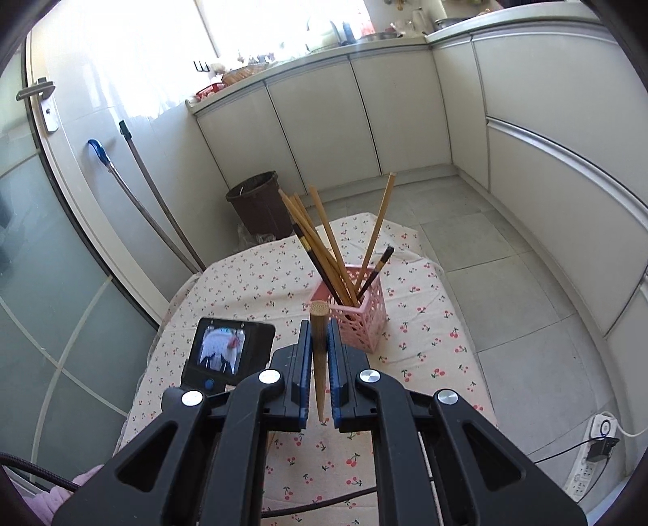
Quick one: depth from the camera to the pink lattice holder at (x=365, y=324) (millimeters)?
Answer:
About 289 mm.
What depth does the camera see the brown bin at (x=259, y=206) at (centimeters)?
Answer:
About 103.0 cm.
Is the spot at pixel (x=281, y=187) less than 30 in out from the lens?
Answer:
No.
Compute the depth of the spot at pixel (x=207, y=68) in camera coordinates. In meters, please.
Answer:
About 1.088 m.
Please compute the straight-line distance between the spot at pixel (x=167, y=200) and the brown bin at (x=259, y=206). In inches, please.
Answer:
About 15.7 in.
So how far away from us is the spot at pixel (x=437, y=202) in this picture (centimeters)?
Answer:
About 103.3 cm.
